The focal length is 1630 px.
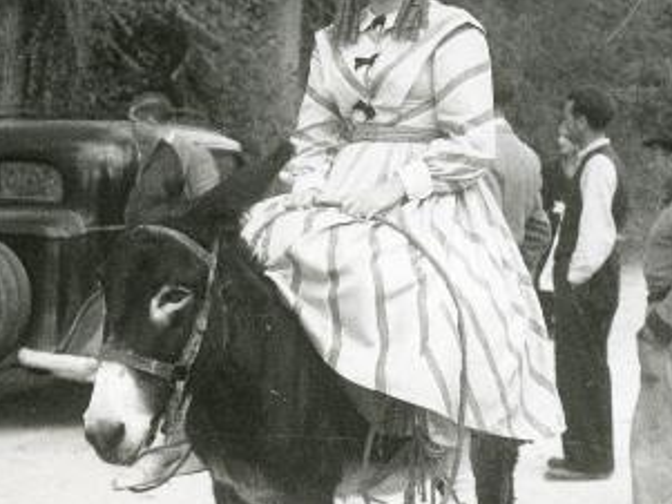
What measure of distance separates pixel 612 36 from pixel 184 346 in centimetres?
1861

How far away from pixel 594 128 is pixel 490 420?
438 cm

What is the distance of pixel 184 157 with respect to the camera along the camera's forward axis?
400 inches

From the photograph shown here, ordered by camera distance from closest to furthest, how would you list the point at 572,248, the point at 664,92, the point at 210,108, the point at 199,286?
the point at 199,286 → the point at 572,248 → the point at 210,108 → the point at 664,92

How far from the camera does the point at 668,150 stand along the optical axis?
7493 millimetres

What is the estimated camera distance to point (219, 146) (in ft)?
38.3

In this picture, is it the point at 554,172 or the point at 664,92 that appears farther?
the point at 664,92

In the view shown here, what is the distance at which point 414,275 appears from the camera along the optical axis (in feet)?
16.4

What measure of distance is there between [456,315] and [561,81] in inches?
670

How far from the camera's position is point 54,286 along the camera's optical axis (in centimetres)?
1031

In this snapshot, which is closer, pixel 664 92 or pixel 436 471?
pixel 436 471

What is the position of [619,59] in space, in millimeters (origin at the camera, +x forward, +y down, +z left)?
(22619, -2700, -3965)

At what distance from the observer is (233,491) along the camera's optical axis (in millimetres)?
5127

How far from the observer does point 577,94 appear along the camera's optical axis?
925cm

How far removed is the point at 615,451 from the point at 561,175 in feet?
5.82

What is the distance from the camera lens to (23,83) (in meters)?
15.3

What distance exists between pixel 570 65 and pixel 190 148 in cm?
1222

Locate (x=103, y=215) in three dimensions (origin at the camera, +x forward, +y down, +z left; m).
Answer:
(10.71, -0.24, 1.52)

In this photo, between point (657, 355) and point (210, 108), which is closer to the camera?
point (657, 355)

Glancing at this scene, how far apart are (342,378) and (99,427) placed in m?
0.98

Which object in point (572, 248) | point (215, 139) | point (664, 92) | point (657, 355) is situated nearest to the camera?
point (657, 355)

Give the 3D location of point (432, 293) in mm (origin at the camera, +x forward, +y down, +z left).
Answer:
(5002, 127, -296)

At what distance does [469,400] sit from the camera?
200 inches
